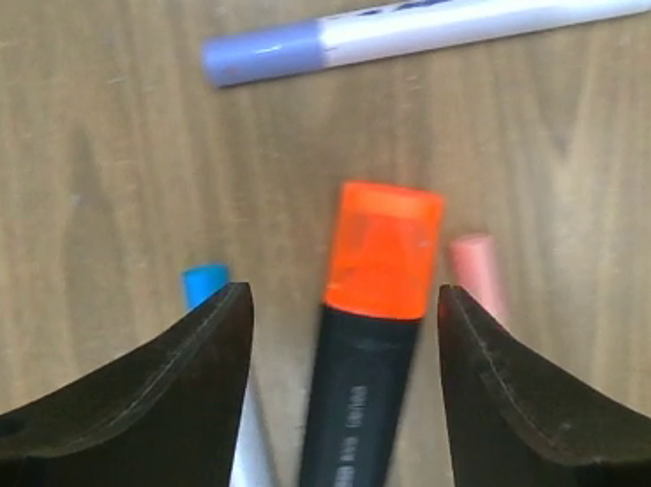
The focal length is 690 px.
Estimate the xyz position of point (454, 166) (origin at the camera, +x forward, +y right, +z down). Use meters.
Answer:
(0.187, 0.035, -0.021)

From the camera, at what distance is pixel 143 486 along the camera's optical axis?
0.083 meters

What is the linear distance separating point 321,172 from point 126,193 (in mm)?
54

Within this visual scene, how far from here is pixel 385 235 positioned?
0.175 metres

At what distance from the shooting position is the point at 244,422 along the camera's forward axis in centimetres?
20.2

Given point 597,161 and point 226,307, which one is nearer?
point 226,307

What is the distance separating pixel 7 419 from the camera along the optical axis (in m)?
0.082

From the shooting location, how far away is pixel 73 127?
18.8 centimetres

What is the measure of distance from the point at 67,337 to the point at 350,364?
0.081 meters

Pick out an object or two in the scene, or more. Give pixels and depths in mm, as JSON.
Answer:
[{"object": "highlighter", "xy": [362, 417], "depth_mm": 185}]

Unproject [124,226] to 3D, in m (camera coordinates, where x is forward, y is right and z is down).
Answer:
(0.193, -0.055, -0.005)

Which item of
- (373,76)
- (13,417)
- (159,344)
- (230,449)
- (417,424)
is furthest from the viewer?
(417,424)

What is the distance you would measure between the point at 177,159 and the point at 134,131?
13 mm

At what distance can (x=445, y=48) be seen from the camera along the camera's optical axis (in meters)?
0.180

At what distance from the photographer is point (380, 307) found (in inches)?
6.98

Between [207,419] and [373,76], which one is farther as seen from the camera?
[373,76]

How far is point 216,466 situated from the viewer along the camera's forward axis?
0.119 metres

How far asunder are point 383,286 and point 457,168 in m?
0.039
